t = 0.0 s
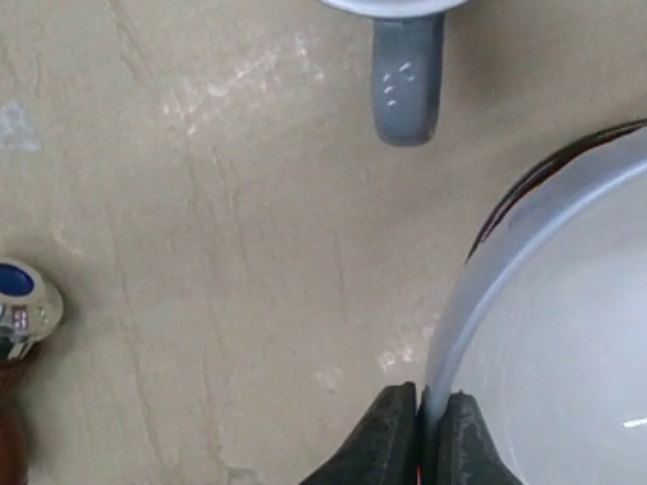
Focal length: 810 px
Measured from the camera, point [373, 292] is 276 mm away.
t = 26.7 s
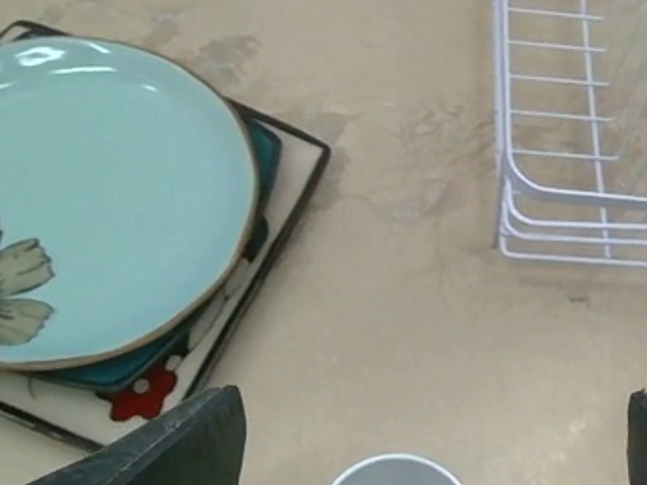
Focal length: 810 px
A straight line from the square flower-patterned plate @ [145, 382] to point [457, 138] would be 243 mm long.
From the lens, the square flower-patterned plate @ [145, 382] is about 427 mm away.
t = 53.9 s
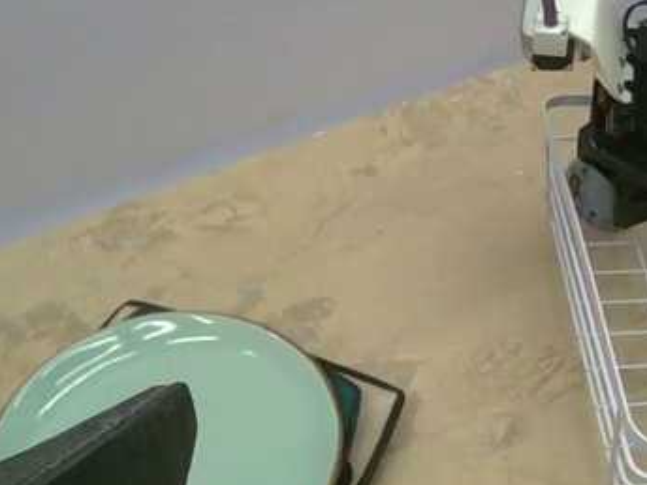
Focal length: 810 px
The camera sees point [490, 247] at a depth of 639 mm.
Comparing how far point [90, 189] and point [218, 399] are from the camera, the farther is point [90, 189].
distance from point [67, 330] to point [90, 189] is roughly 137 mm
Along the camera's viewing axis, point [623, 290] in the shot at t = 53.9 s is 597 mm out.
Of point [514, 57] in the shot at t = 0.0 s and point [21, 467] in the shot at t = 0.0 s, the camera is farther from point [21, 467] in the shot at t = 0.0 s.
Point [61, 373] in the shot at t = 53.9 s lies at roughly 520 mm from the camera.
